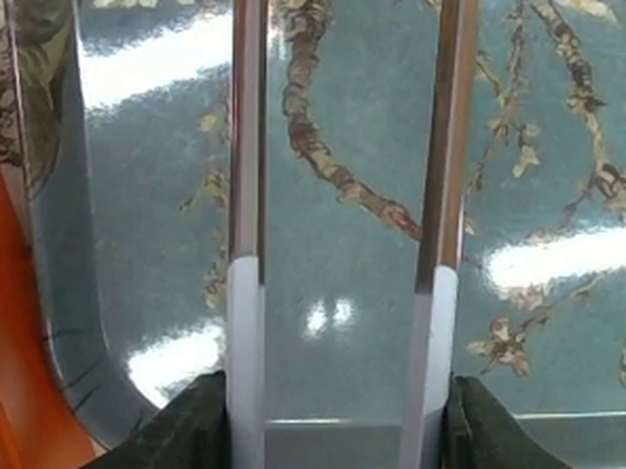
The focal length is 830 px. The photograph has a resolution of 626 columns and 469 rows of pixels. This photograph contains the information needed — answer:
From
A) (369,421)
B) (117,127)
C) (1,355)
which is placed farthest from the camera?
(369,421)

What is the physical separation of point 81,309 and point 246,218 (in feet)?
0.378

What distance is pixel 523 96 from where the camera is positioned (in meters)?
0.221

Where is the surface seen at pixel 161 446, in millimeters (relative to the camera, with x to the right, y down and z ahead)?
(-19, 27, 105)

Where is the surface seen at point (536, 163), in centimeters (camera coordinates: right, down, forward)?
(6.1, -1.9, 22.5)

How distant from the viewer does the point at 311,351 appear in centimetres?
23.8

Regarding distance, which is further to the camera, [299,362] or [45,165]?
[299,362]

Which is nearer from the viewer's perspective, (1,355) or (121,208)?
(1,355)

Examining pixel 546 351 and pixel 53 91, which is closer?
pixel 53 91

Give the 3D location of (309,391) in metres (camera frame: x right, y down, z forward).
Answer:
(-0.001, 0.046, 0.241)

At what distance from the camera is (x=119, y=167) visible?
0.226 meters

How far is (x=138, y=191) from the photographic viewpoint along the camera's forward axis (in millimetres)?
227

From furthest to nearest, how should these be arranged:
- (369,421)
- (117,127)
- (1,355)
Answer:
(369,421), (117,127), (1,355)

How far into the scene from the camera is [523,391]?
0.242 m

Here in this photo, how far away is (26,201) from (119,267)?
0.103 feet

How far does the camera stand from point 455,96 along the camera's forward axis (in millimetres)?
136

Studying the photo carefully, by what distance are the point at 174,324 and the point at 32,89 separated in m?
0.072

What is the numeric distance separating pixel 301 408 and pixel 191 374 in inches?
1.31

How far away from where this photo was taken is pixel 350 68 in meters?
0.219

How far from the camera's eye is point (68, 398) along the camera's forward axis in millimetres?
224

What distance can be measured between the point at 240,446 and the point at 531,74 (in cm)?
14.0

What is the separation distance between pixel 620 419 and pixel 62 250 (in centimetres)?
16.9

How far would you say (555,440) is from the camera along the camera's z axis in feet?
0.792
